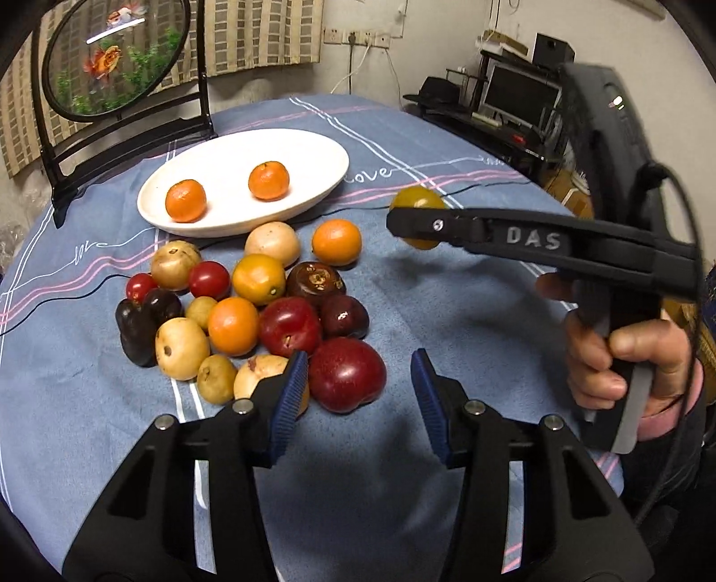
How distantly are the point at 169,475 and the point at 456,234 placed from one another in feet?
0.428

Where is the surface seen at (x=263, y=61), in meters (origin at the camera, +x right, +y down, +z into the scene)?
(-0.336, -0.788, 0.696)

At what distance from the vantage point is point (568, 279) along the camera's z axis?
0.116 metres

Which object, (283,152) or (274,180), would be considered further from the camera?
(283,152)

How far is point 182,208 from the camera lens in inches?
8.59

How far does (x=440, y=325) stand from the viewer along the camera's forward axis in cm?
18.9

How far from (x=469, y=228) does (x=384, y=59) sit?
1.412 m

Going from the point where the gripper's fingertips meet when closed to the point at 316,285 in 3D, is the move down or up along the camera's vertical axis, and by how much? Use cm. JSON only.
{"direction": "up", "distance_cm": 3.3}

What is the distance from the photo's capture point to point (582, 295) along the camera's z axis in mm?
104

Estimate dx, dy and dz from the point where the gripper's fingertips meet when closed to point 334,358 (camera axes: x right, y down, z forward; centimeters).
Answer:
(-1.1, 0.3, 0.5)

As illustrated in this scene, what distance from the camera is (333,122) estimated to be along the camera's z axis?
17.68 inches

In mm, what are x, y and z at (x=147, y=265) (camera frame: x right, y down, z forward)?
(-201, -17, 205)

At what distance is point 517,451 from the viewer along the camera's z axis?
5.8cm

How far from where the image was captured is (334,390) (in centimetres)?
12.9

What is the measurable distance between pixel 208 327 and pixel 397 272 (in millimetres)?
148

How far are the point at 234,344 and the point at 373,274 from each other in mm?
119

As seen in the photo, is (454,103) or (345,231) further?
(454,103)

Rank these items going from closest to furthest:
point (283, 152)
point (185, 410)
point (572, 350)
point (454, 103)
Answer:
1. point (572, 350)
2. point (185, 410)
3. point (283, 152)
4. point (454, 103)

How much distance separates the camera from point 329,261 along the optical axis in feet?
0.692

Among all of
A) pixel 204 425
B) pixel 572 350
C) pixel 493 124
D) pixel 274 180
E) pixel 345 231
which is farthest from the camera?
pixel 493 124

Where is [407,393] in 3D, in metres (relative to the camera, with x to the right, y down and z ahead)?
(0.030, 0.066, 0.155)

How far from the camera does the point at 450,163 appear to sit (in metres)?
0.372

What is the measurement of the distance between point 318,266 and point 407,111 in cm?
145.4

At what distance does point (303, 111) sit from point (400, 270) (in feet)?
1.543

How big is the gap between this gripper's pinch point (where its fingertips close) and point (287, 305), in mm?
52

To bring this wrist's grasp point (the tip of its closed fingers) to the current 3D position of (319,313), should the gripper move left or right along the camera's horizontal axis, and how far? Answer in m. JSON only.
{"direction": "left", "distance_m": 0.025}

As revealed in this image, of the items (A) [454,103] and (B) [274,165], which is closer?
(B) [274,165]
